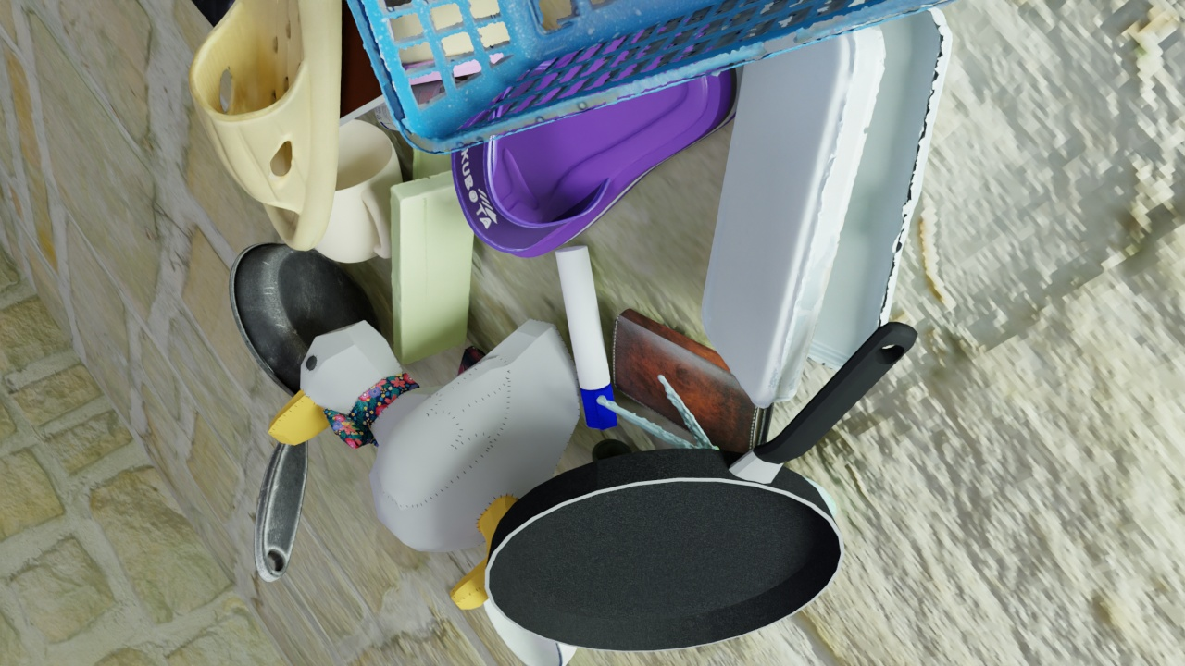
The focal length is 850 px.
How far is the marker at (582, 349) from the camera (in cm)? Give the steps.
Edges: (570, 247), (603, 429)
True span across the line of sight ≈ 13.5 cm
Apparent span = √((603 - 570)² + (429 - 247)²) = 185 px
Distance from the camera = focal length · true span / apparent span = 850 · 13.5 / 185 = 62.0 cm
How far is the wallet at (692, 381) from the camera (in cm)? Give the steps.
Edges: (612, 340), (768, 426)
True span across the line of sight ≈ 12.2 cm
Apparent span = √((768 - 612)² + (426 - 340)²) = 178 px
Distance from the camera = focal length · true span / apparent span = 850 · 12.2 / 178 = 58.3 cm
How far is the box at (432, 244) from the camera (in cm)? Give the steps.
Edges: (422, 150), (422, 359)
True span across the line of sight ≈ 17.5 cm
Apparent span = 359 - 150 = 209 px
Distance from the camera = focal length · true span / apparent span = 850 · 17.5 / 209 = 71.2 cm
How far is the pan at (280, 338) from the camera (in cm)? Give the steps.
Edges: (250, 246), (282, 575)
True span across the line of sight ≈ 30.5 cm
Apparent span = √((282 - 250)² + (575 - 246)²) = 331 px
Distance from the camera = focal length · true span / apparent span = 850 · 30.5 / 331 = 78.3 cm
